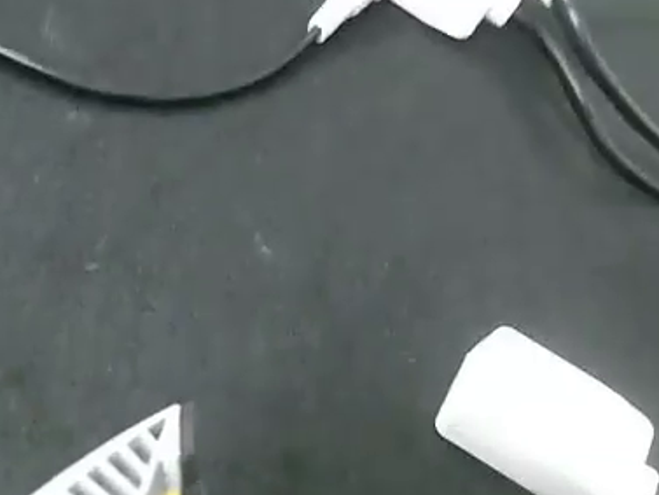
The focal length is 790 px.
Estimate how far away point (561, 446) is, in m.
0.199
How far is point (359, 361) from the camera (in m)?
0.217
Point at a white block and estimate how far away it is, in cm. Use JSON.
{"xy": [548, 420], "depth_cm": 19.9}
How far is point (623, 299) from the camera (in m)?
0.251
